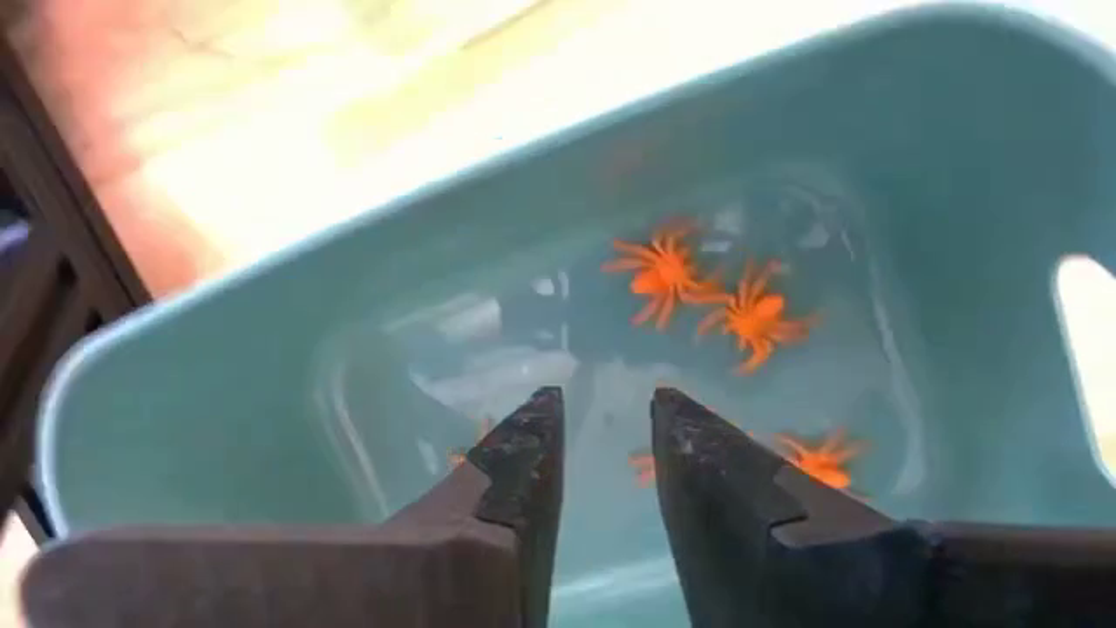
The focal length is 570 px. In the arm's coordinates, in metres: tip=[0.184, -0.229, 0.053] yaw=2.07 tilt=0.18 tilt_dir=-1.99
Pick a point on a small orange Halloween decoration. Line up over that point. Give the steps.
Small orange Halloween decoration: pixel (665, 279)
Going straight down, the gripper lands at: (619, 340)
Gap right in the image ≈ 0.012 m
Gap up in the image ≈ 0.018 m
Image right, in the arm's axes = (cos(yaw), sin(yaw)) = (cos(2.07), sin(2.07)) = (-0.479, 0.878)
Image up, in the arm's axes = (-sin(yaw), cos(yaw)) = (-0.878, -0.479)
Move = gap right * image right + gap up * image up = 0.012 * (-0.479, 0.878) + 0.018 * (-0.878, -0.479) = (-0.022, 0.002) m
New position = tip + move = (0.184, -0.229) + (-0.022, 0.002) = (0.162, -0.227) m
Distance to move = sqrt((-0.022)^2 + 0.002^2) = 0.022 m
Lined up already (within 0.02 m)? 0.022 >= 0.02, so no
